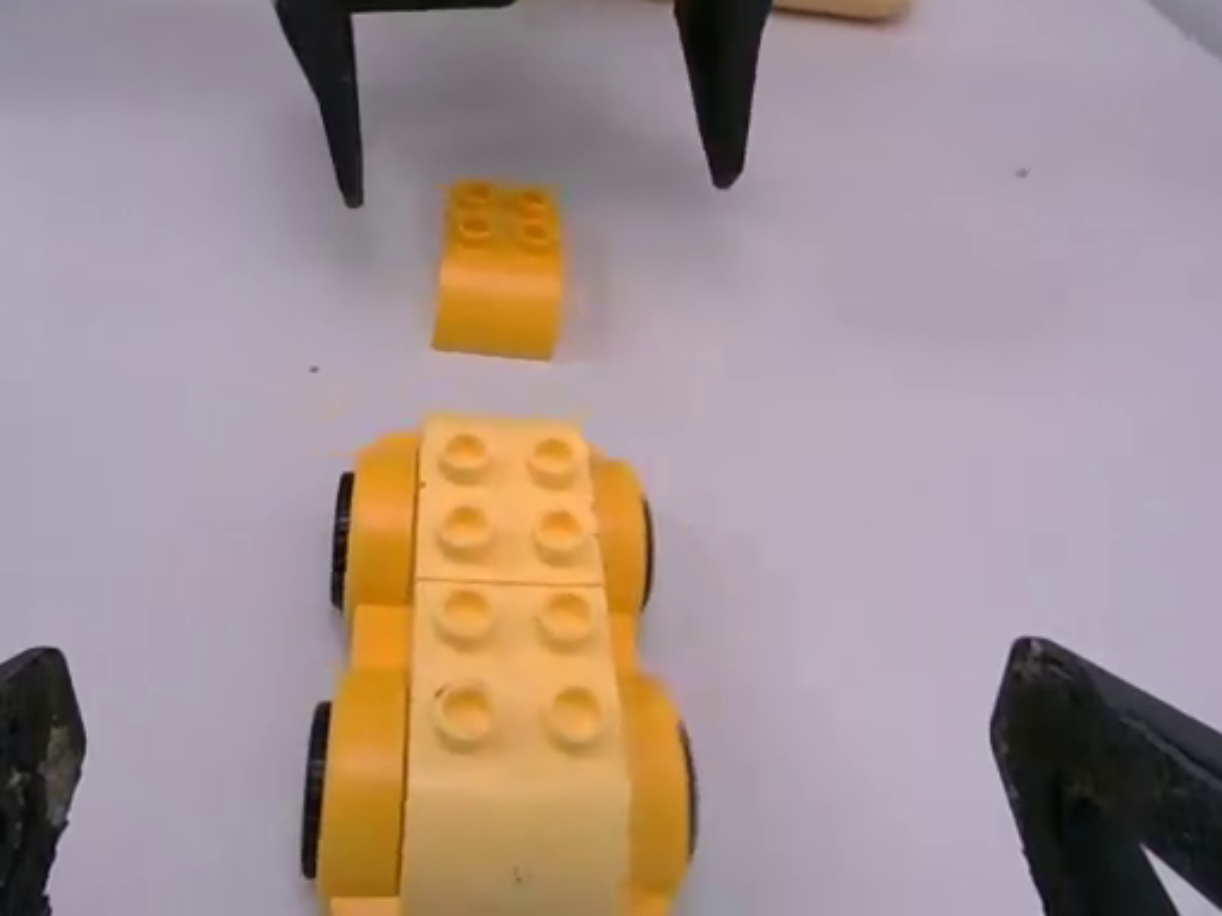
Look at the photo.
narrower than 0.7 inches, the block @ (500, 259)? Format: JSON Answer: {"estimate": false}
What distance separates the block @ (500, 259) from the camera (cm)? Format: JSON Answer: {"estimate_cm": 24.3}
